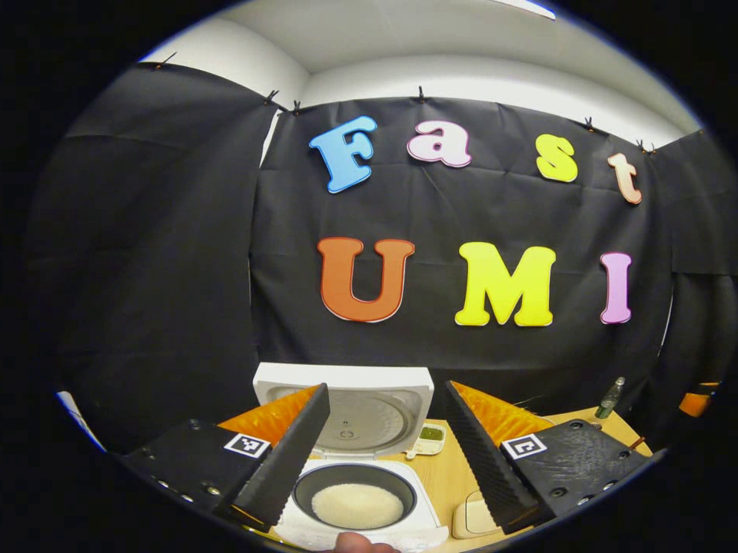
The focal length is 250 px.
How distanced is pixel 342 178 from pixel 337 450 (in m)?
0.86

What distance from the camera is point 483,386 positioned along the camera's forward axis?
667mm

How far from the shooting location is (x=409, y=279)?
74.4 cm

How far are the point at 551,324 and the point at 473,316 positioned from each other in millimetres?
285

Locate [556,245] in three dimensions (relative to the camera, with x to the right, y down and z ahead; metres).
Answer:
(0.607, -0.118, 0.625)

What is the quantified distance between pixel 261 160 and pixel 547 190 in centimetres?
106.4

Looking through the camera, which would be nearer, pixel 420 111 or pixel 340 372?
pixel 340 372

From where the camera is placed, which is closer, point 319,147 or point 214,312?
point 214,312

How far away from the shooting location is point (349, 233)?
0.79 meters

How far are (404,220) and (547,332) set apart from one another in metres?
0.64

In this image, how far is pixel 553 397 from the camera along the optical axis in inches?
23.57

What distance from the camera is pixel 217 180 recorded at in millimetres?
651

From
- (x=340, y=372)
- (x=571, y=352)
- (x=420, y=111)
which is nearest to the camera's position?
(x=340, y=372)

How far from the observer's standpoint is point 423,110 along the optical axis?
0.71 meters

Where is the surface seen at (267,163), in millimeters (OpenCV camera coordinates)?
(-410, -501, 813)

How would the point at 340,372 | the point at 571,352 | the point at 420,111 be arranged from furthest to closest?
the point at 420,111 > the point at 571,352 > the point at 340,372

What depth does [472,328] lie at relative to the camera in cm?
69.6

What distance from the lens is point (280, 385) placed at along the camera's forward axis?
246mm

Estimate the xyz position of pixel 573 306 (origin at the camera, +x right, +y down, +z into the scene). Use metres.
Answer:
(0.672, 0.113, 0.600)

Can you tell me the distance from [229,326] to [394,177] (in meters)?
0.79

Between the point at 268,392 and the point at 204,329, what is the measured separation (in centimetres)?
55.9

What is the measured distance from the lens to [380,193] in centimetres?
76.6

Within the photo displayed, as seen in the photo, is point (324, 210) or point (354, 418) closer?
point (354, 418)
